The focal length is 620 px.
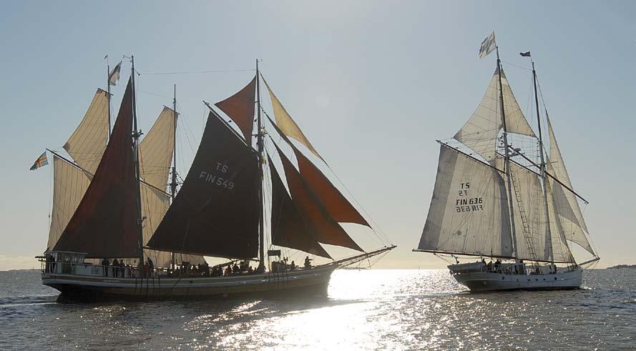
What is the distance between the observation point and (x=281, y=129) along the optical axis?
5691cm

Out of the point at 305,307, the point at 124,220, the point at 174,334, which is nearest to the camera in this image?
the point at 174,334

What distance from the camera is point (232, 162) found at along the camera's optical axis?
55.0 meters

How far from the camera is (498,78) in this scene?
71500 millimetres

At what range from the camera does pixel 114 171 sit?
53500 millimetres

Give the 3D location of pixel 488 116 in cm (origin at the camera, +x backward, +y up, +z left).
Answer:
(-7138, 675, -1967)

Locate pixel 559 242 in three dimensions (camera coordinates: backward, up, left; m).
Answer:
(-66.50, -7.21, -25.92)

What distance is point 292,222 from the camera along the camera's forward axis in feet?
175

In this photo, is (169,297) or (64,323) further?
(169,297)

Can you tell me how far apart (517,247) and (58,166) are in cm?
4833

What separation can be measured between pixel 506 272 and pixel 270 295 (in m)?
26.3

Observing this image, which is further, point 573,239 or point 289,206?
point 573,239

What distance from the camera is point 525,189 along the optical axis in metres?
69.3

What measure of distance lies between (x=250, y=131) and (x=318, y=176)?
323 inches

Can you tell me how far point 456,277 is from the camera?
6600cm

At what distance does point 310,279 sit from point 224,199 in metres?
10.3

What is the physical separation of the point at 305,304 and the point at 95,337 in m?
19.0

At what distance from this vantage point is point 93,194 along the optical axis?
52.2 metres

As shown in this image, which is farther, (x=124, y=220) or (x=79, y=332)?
(x=124, y=220)

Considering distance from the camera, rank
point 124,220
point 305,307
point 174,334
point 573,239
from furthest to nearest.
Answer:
1. point 573,239
2. point 124,220
3. point 305,307
4. point 174,334

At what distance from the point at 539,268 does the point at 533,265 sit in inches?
33.5

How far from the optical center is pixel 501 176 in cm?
6894

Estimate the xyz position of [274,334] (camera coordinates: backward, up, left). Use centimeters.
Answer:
(-3291, -842, 231)
